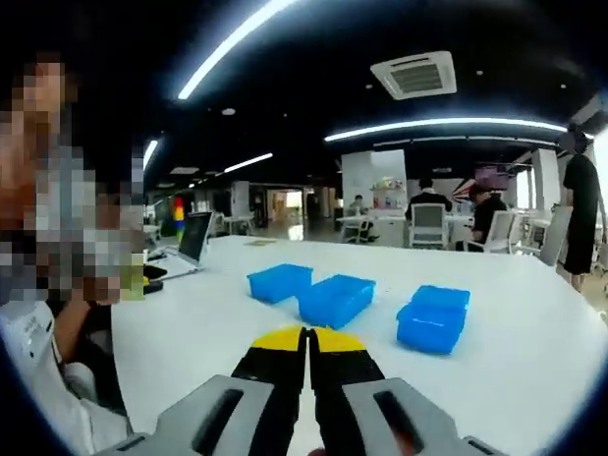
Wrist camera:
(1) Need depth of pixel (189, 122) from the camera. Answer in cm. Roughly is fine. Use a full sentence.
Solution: The distance between the lens and pixel (189, 122) is 292 cm.
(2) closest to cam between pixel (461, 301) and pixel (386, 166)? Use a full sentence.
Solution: Comparing pixel (461, 301) and pixel (386, 166), the smaller distance from the camera belongs to pixel (461, 301).
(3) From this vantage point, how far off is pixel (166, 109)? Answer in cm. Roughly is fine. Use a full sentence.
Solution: Pixel (166, 109) lies at roughly 232 cm from the camera.
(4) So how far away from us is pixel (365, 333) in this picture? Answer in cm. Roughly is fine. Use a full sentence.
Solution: The camera is separated from pixel (365, 333) by 36 cm.
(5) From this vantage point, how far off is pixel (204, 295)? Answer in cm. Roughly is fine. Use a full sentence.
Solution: The range from the camera to pixel (204, 295) is 57 cm.
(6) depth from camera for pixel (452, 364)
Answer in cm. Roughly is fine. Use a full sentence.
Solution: Looking through the camera, pixel (452, 364) is about 21 cm away.
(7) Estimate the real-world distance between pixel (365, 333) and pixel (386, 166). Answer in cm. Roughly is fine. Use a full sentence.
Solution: The 3D distance between pixel (365, 333) and pixel (386, 166) comes to 411 cm.
